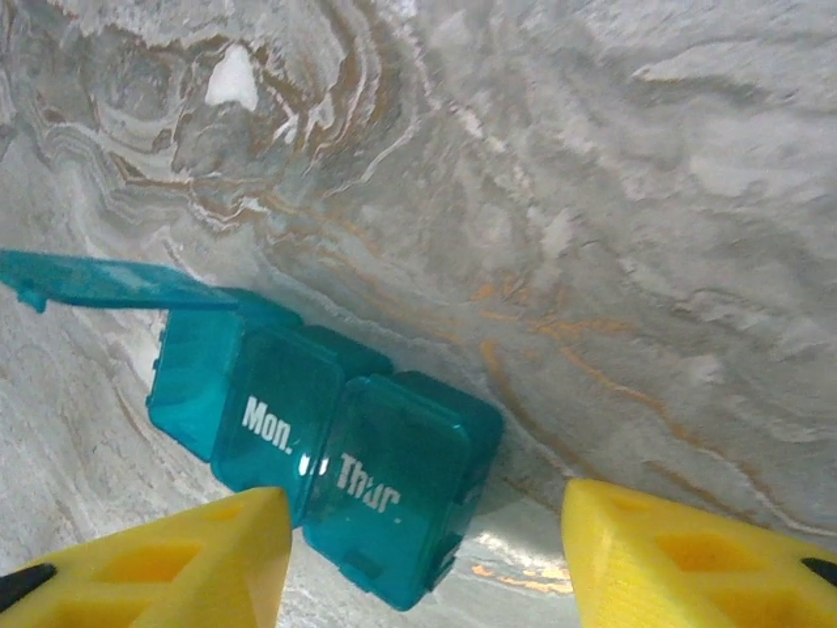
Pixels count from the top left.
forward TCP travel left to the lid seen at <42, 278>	1.2 cm.
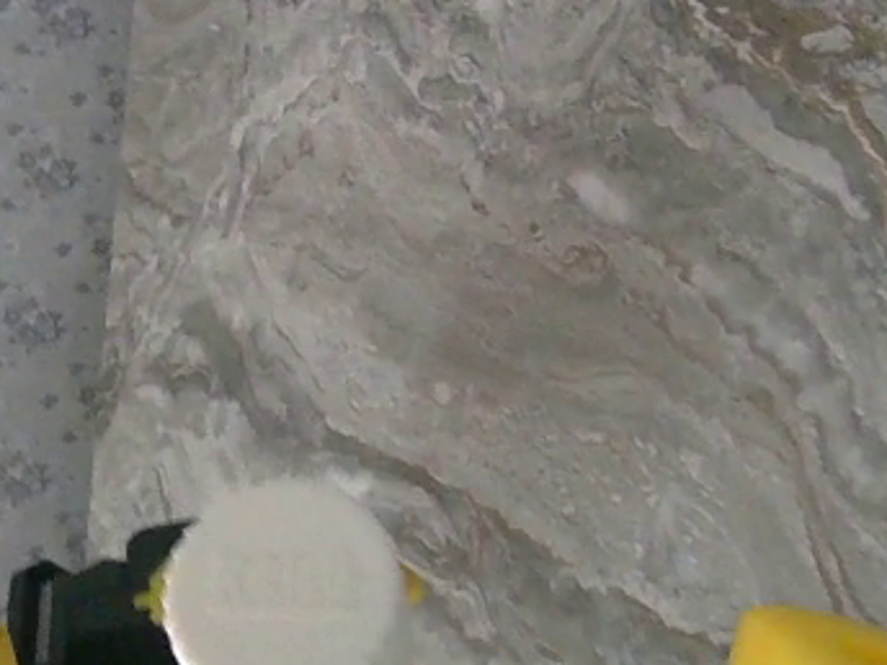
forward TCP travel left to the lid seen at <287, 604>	6.1 cm.
